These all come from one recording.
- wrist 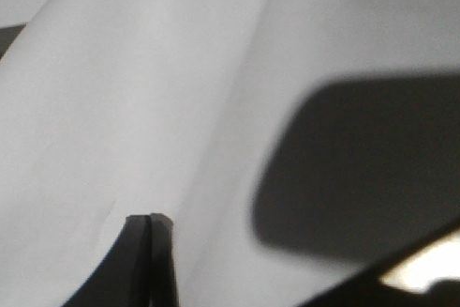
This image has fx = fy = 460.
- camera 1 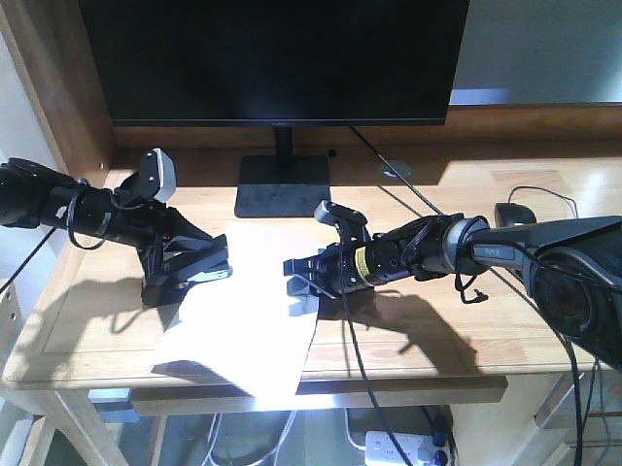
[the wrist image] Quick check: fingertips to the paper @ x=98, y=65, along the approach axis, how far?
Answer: Approx. 2.5 inches.
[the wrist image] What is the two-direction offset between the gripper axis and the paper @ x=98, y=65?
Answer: 0.9 inches to the left and 1.4 inches up in the tool frame.
